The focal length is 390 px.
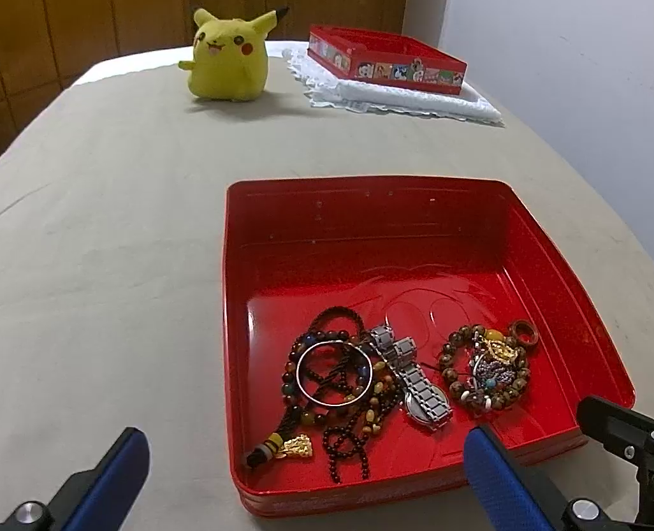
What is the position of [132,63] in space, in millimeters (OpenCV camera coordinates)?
(-474, -530, 809)

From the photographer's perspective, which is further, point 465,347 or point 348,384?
point 465,347

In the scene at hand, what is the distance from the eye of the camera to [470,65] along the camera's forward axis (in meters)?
1.676

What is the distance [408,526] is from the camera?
18.7cm

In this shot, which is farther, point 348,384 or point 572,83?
point 572,83

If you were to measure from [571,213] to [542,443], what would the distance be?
40.0cm

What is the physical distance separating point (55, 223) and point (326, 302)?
0.305 m

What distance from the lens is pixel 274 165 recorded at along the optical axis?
443mm

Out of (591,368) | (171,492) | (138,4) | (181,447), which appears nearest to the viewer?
(171,492)

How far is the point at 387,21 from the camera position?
2305 millimetres

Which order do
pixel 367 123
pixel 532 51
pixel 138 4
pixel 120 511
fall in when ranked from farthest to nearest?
1. pixel 138 4
2. pixel 532 51
3. pixel 367 123
4. pixel 120 511

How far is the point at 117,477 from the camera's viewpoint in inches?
3.07

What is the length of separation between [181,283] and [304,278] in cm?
10.1

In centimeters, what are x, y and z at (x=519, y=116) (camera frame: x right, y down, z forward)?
(79.5, -63.8, 140.2)

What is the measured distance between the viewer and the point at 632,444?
101 millimetres

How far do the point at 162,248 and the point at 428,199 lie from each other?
23.9 cm

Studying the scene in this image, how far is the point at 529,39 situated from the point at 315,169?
1.383 metres

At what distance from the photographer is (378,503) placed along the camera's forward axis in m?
0.192

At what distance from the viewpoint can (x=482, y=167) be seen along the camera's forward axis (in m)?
0.505

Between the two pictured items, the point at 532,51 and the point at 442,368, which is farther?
the point at 532,51

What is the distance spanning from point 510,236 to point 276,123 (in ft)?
1.146

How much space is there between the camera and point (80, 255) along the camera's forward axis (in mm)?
316

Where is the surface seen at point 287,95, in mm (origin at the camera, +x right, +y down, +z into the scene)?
(-62, -291, 619)
